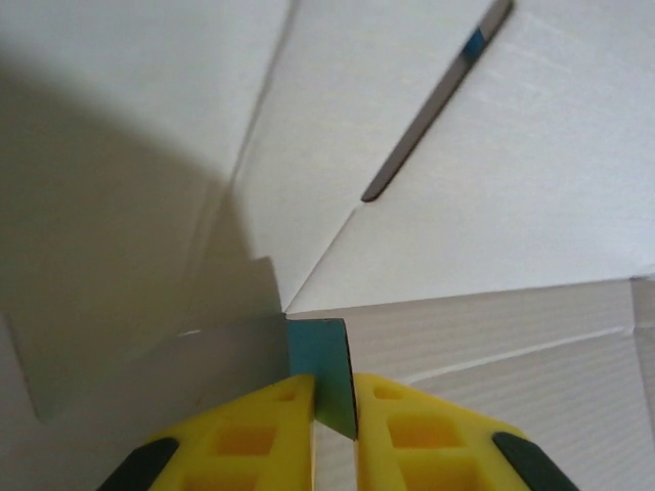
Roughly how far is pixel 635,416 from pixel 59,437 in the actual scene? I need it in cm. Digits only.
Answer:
24.4
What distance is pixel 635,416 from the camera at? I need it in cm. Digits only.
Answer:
19.8
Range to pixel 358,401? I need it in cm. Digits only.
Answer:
7.7
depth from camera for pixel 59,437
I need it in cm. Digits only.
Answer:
10.1
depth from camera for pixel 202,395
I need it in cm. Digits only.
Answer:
11.7
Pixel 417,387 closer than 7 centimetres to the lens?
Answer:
No
